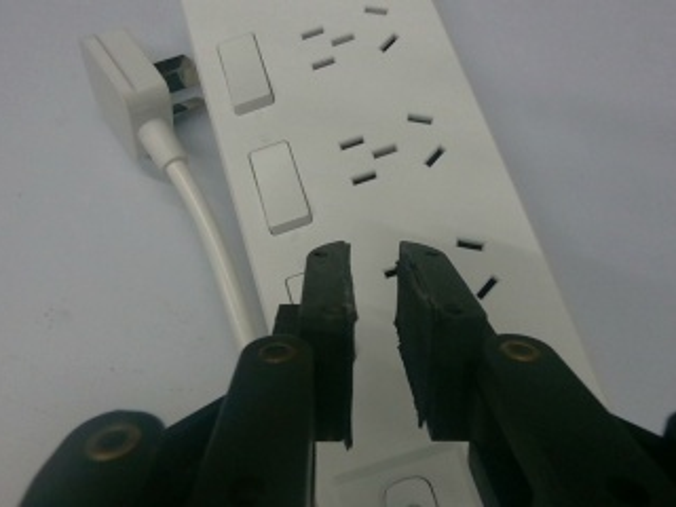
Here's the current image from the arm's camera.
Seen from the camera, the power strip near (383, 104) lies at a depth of 149 millimetres.
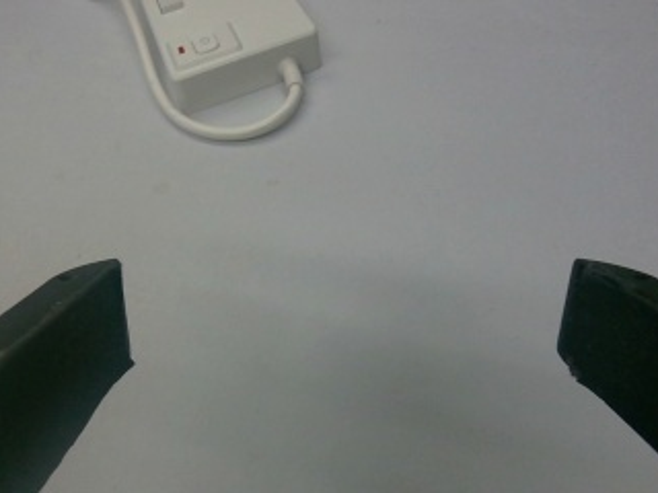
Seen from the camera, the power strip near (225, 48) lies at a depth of 240 millimetres.
